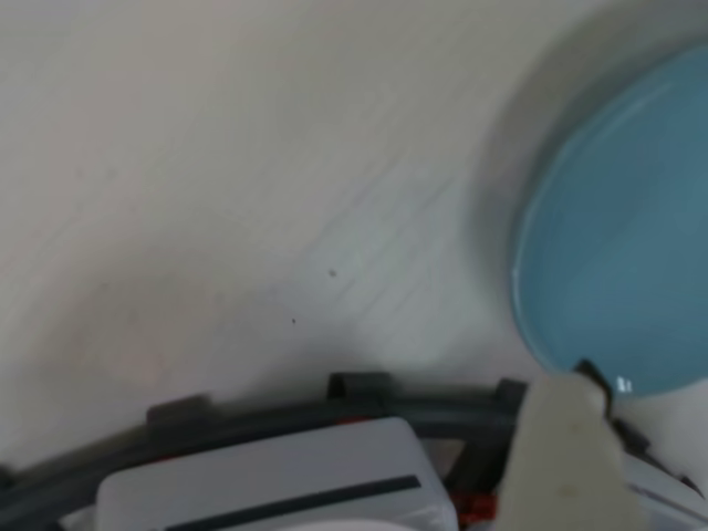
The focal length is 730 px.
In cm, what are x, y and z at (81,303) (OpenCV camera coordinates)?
(-9.1, 1.3, 21.8)

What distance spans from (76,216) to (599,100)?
7.03 inches

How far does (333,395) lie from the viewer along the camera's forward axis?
269mm

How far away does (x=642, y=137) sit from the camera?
260 mm

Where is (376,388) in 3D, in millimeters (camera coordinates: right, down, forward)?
(-1, 48, 275)

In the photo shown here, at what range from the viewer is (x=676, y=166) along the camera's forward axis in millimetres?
273

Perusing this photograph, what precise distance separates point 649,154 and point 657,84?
2.6cm

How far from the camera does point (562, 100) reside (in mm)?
254

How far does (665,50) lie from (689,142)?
0.119 feet

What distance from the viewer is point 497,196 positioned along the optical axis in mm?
260

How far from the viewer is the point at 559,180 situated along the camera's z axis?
0.844 feet

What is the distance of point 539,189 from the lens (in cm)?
25.8

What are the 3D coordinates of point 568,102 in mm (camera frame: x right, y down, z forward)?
(67, -57, 256)

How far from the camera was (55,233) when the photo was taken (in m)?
0.21

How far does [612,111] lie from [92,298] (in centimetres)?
18.7

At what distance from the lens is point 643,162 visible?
266 millimetres
